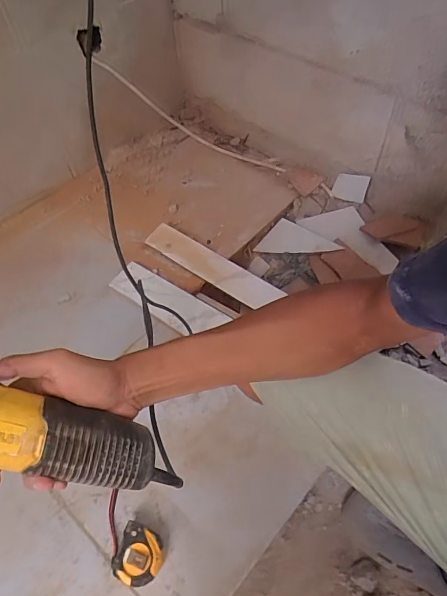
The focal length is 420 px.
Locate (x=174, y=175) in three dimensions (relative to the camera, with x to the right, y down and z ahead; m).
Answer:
(-0.127, -0.317, 1.089)

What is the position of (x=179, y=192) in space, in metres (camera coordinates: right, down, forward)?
(-0.110, -0.264, 1.054)

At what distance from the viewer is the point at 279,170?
1090 millimetres

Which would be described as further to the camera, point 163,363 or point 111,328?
point 111,328

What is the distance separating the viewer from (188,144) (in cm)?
112.3

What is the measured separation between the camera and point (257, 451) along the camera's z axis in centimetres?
69.5

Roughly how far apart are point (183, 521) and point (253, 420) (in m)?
0.188

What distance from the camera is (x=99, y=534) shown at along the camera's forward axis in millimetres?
632

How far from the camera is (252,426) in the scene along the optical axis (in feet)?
2.318

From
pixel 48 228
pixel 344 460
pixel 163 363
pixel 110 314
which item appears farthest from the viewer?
pixel 48 228

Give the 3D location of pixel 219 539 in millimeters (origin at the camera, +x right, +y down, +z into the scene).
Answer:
(-7, 364, 635)

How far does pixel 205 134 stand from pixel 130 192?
0.279 m

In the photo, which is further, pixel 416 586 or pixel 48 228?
pixel 48 228

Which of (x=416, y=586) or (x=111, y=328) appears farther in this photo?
(x=111, y=328)

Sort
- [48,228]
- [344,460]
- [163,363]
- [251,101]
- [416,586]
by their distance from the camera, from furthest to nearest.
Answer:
[251,101]
[48,228]
[416,586]
[344,460]
[163,363]

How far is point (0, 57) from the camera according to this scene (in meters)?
0.898

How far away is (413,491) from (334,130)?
0.793 m

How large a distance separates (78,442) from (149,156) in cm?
91.7

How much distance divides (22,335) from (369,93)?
852 millimetres

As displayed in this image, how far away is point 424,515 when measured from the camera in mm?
443

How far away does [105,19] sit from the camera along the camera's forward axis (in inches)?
37.27

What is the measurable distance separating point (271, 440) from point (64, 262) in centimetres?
59.6

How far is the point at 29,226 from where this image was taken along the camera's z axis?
3.356ft
